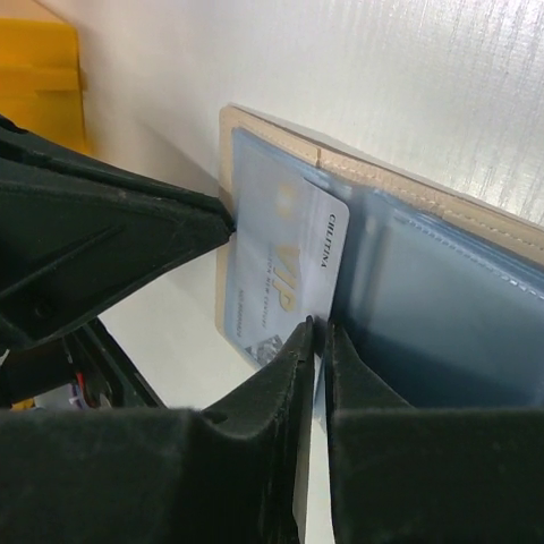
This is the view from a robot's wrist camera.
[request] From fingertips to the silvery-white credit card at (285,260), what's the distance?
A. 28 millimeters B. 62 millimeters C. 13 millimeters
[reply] A.
